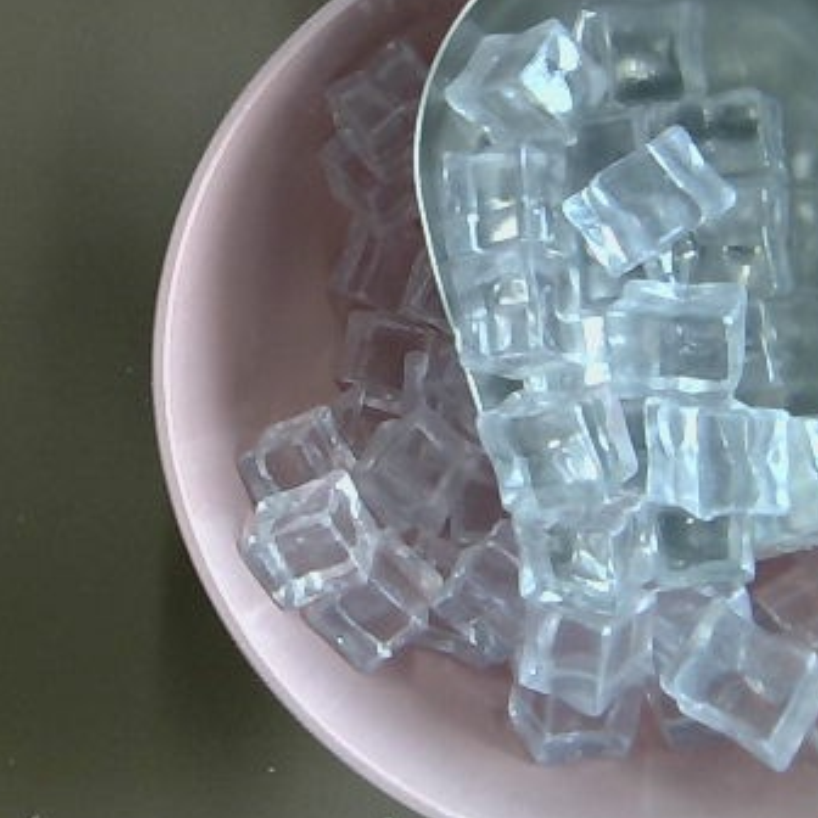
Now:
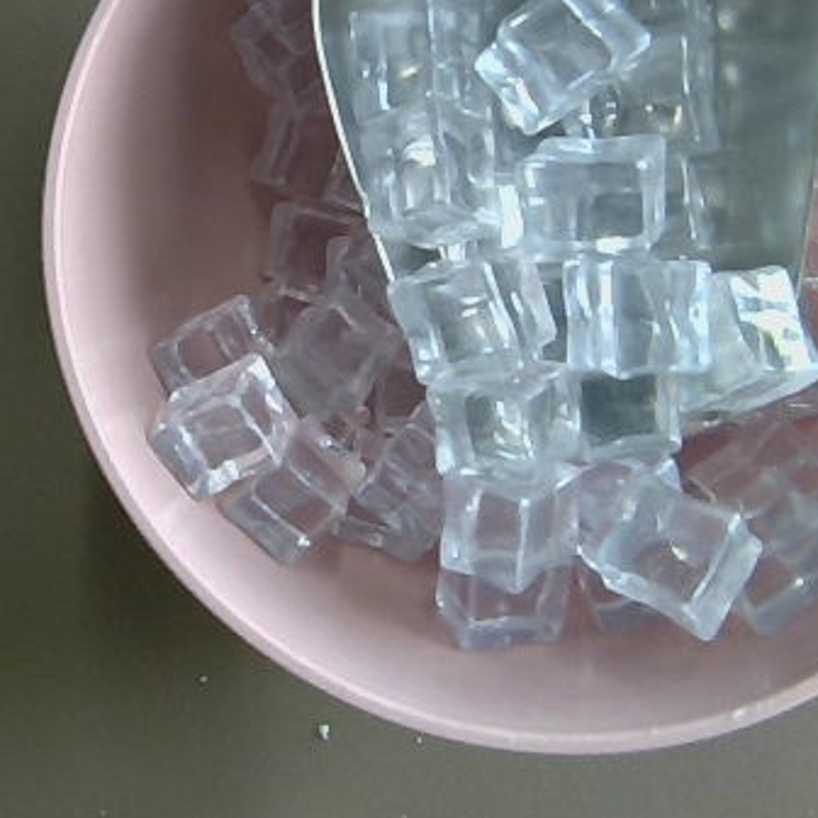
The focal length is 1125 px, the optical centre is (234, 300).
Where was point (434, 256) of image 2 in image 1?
[518, 386]
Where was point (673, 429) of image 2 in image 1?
[745, 557]
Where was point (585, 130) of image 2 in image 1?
[666, 273]
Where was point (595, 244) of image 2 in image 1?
[676, 383]
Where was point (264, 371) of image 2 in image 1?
[349, 486]
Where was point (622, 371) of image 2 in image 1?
[704, 511]
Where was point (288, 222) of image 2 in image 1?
[367, 332]
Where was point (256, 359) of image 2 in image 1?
[343, 474]
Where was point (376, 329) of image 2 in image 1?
[454, 446]
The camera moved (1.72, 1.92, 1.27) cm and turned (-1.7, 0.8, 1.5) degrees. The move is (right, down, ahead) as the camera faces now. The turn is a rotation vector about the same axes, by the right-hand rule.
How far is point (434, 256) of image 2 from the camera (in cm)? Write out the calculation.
Same point in image 1: (518, 386)
Lens distortion: small
Without the rotation = (518, 386) rotated by (1.7, -0.8, -1.5) degrees = (503, 345)
Parallax in y = 345 - 256 = 89 px
Pixels from centre = 345 - 300 = 45 px
Depth = (focal length × move down - pixels from centre × move ahead) / parallax = (1125 × 1.92 - 45 × 1.27) / 89 = (2160 - 57.15) / 89 = 2102.85 / 89 = 23.6 cm
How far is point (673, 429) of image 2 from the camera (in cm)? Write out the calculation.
Same point in image 1: (745, 557)
Lens distortion: small
Without the rotation = (745, 557) rotated by (1.7, -0.8, -1.5) degrees = (729, 508)
Parallax in y = 508 - 429 = 79 px
Pixels from centre = 508 - 300 = 208 px
Depth = (focal length × move down - pixels from centre × move ahead) / parallax = (1125 × 1.92 - 208 × 1.27) / 79 = (2160 - 264.16) / 79 = 1895.84 / 79 = 24.0 cm
